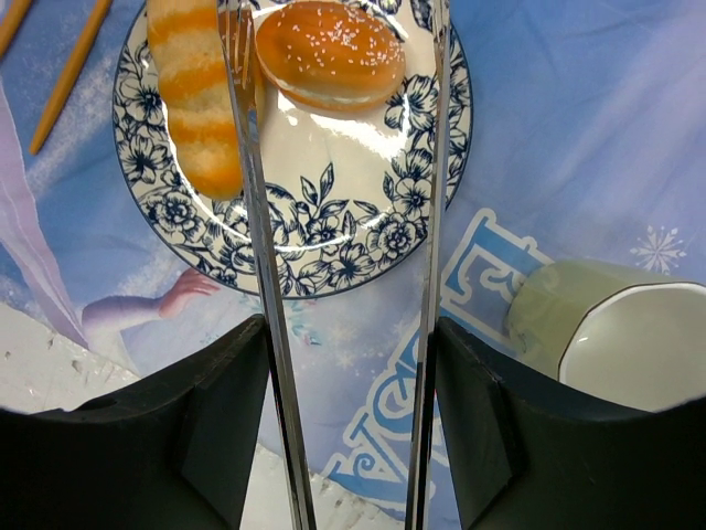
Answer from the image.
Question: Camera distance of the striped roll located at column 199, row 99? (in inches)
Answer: 9.3

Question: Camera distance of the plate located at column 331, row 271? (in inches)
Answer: 10.9

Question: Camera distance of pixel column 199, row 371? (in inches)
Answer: 3.7

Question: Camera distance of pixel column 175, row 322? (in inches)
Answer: 11.9

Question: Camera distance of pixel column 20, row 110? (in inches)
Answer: 11.4

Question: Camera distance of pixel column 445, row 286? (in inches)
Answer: 11.2

